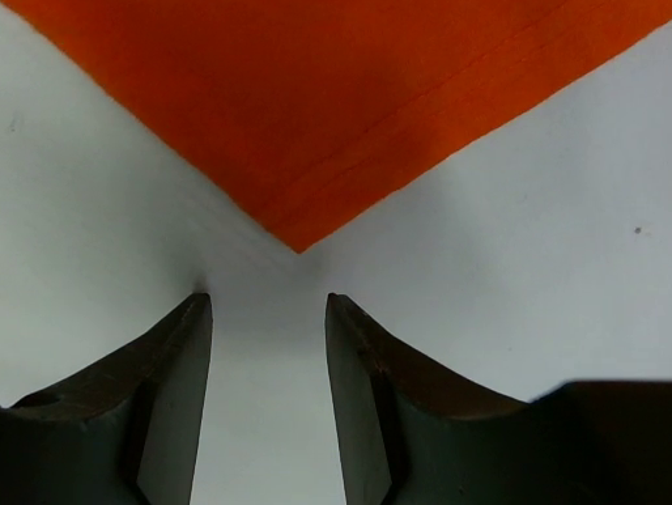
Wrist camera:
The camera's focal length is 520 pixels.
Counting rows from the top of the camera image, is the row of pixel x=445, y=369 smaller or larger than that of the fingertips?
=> Larger
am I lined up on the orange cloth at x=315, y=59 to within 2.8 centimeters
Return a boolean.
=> False
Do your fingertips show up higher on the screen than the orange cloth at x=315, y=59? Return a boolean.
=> False
